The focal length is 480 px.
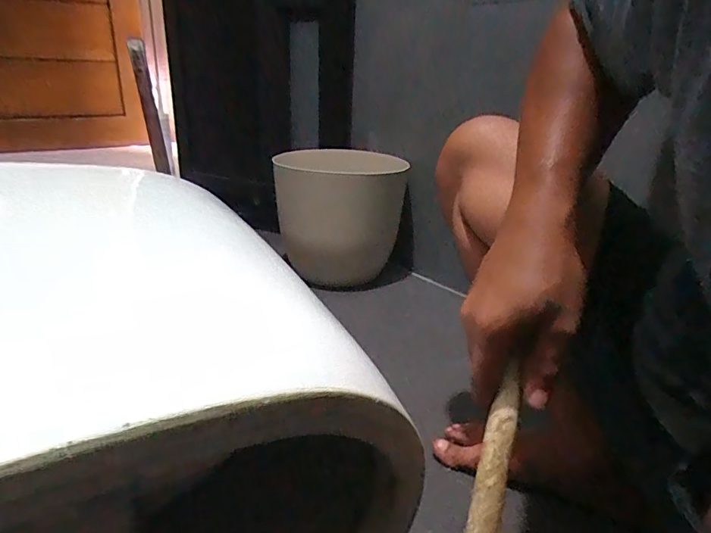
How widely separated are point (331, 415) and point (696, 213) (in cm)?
23.0

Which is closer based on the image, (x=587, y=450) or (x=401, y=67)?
(x=587, y=450)

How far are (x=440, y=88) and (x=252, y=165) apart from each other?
47.0 cm

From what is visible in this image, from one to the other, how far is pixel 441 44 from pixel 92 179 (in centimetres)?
67.3

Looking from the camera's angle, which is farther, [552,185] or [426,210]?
[426,210]

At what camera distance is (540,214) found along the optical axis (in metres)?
0.348

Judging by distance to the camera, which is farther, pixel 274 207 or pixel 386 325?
pixel 274 207

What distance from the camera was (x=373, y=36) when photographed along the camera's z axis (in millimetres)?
948

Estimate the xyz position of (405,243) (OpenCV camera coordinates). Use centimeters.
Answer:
(11.2, -5.1, 105.9)

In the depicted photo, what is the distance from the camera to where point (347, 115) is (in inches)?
42.67

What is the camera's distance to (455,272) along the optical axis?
1028 mm

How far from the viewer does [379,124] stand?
1040 millimetres

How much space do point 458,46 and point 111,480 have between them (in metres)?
0.913

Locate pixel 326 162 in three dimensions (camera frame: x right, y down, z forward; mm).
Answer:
(-70, -251, 1149)

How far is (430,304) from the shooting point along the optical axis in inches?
40.41

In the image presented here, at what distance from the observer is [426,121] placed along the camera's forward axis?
101.9 cm

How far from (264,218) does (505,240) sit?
1103mm

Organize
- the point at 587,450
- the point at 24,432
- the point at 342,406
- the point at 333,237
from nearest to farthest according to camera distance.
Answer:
the point at 342,406, the point at 587,450, the point at 24,432, the point at 333,237

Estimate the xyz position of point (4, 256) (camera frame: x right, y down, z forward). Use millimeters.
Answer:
(-388, -11, 528)

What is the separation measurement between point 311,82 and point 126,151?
1252mm

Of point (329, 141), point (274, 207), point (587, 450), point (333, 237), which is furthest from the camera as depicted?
point (274, 207)

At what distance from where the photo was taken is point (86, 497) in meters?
0.198

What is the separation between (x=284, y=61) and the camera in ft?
2.796
